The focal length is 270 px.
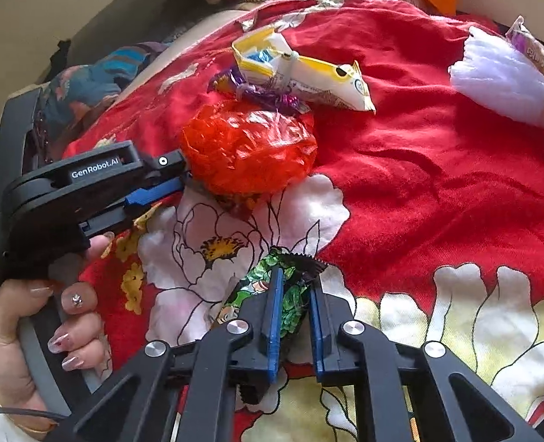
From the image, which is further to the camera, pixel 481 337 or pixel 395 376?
pixel 481 337

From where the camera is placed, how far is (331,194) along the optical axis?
0.483 feet

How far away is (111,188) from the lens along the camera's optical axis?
121 mm

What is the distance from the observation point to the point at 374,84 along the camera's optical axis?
17.5 centimetres

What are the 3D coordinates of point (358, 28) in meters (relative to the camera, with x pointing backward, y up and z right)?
(-0.215, 0.203, 0.088)

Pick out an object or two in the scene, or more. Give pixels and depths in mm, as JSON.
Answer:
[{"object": "bedspread", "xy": [447, 168], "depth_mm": 114}, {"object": "green snack wrapper", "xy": [291, 307], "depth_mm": 108}]

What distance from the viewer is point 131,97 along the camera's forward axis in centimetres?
58.2

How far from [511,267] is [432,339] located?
4.9 centimetres

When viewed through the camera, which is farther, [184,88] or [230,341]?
[184,88]

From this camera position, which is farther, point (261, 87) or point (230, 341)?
point (261, 87)

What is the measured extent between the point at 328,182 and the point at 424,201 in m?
0.057

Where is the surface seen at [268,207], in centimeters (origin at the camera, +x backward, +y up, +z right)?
(-16.2, 0.8, -0.2)

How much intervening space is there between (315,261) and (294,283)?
0.014 metres

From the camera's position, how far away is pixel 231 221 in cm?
16.6

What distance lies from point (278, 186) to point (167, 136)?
0.634 ft

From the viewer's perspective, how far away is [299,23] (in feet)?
1.047

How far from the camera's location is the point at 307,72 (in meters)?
0.161

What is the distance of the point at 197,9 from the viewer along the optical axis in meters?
1.416
